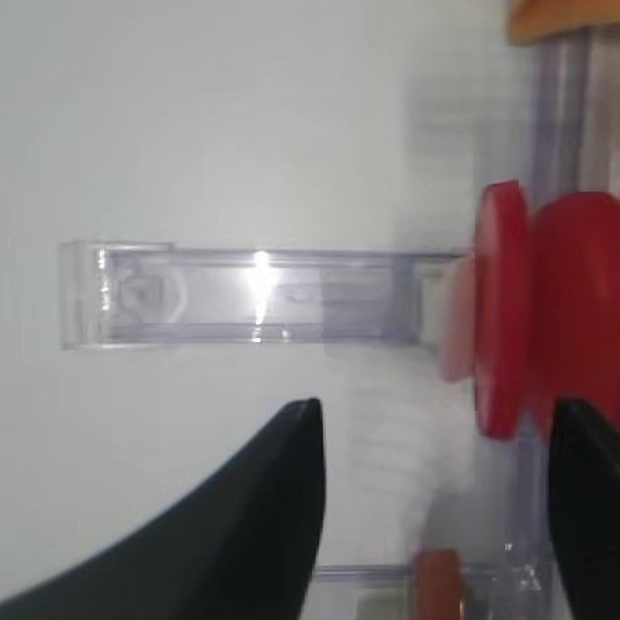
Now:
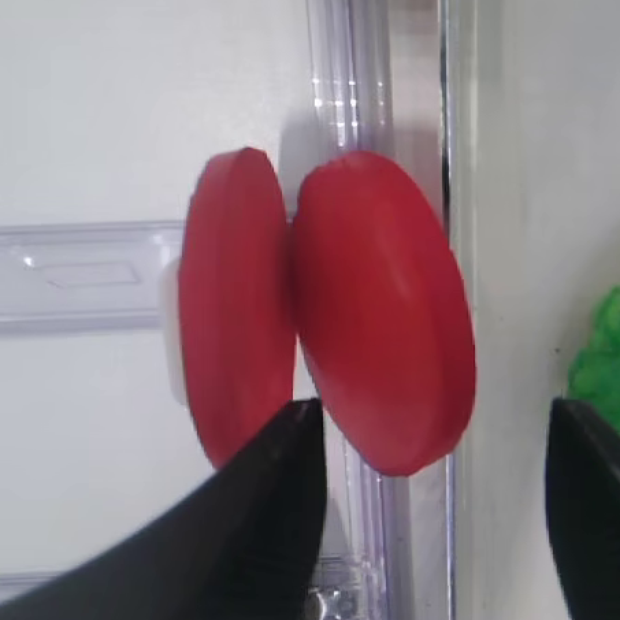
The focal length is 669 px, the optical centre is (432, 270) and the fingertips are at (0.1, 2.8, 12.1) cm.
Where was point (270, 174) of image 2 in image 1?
[524, 203]
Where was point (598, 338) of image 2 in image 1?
out of view
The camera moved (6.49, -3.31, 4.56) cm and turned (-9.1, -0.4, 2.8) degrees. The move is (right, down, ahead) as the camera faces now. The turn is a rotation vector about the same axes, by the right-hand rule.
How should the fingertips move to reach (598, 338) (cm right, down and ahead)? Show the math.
In image 1: out of view, so can't triangulate
Depth by eye ≈ 19.9 cm
Right of the camera = (x - centre x) * depth / focal length = (598 - 432) * 19.9 / 669 = 4.9 cm
Down from the camera = (y - centre y) * depth / focal length = (338 - 270) * 19.9 / 669 = 2.0 cm
Offset = (right, down, depth) - fingertips = (4.9, 2.0, 19.9) - (0.1, 2.8, 12.1) = (4.8, -0.8, 7.8) cm
Would closing now pinch that exact spot? no
